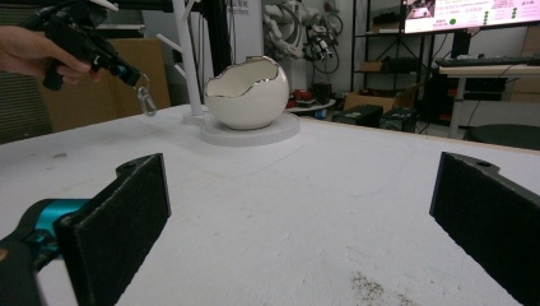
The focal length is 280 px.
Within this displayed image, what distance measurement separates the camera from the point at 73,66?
0.383 metres

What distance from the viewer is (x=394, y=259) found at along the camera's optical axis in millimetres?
172

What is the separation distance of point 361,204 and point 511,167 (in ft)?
0.527

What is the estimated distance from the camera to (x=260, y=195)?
10.21 inches

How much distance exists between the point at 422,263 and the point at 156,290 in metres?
0.161

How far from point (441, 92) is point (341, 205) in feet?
8.284

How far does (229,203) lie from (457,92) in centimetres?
159.8

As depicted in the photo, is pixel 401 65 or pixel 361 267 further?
pixel 401 65

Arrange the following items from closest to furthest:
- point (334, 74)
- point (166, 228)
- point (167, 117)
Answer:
point (166, 228) < point (167, 117) < point (334, 74)

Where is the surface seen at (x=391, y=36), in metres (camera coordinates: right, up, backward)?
(1.157, 1.106, -2.589)

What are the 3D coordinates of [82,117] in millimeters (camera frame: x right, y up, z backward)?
(-900, 172, -1322)

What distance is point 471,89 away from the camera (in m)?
2.117

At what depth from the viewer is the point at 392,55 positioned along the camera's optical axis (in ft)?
8.749

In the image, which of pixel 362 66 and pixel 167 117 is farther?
pixel 362 66

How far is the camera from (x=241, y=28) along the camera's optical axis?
5.886 ft

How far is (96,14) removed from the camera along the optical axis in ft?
1.357

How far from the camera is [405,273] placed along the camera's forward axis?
161mm
